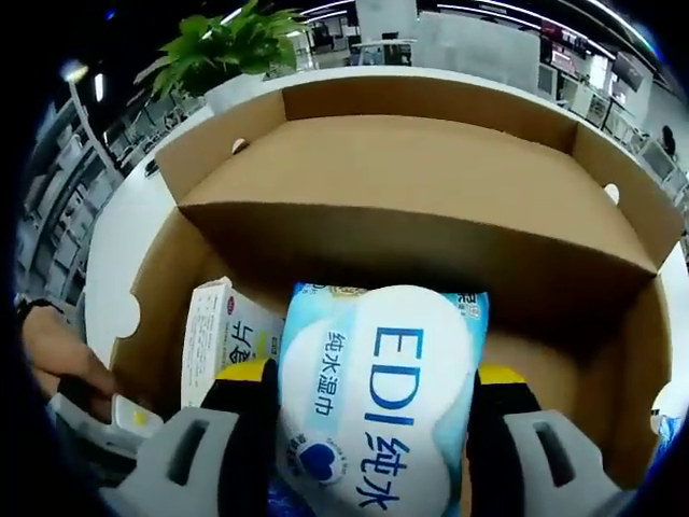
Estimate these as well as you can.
1. What's the distance to the shoe box seen at (x=420, y=205) from the camera position?
(A) 7.4 centimeters
(B) 4.4 centimeters
(A) 7.4 centimeters
2. Give the depth of the surface at (x=390, y=299) relative to the camera.
(A) 4.8 centimeters
(B) 8.7 centimeters
(B) 8.7 centimeters
3. camera to the small white paperboard carton seen at (x=221, y=329) distance pls
(A) 8.6 centimeters
(B) 16.9 centimeters
(C) 2.3 centimeters
(D) 4.4 centimeters
(A) 8.6 centimeters
4. Who's closer to the camera, the surface at (x=207, y=157) or the surface at (x=478, y=107)?
(A) the surface at (x=207, y=157)
(B) the surface at (x=478, y=107)
(A) the surface at (x=207, y=157)
5. At what distance from the camera does the surface at (x=227, y=117) appear?
(A) 12.4 centimeters
(B) 6.5 centimeters
(A) 12.4 centimeters
6. Estimate the distance between the camera and the surface at (x=343, y=74).
(A) 38.6 centimeters
(B) 54.1 centimeters
(C) 27.5 centimeters
(B) 54.1 centimeters
7. Give me the depth of the surface at (x=468, y=176).
(A) 4.6 centimeters
(B) 8.6 centimeters
(B) 8.6 centimeters
